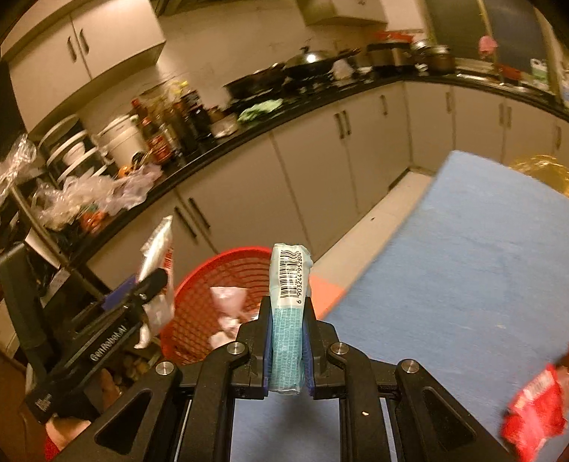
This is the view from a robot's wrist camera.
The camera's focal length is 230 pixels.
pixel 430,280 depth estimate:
20.3 centimeters
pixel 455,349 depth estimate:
14.3 centimeters
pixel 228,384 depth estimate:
5.8 centimeters
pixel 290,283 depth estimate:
10.1 centimeters
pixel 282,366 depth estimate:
8.5 centimeters
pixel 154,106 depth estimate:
61.3 centimeters
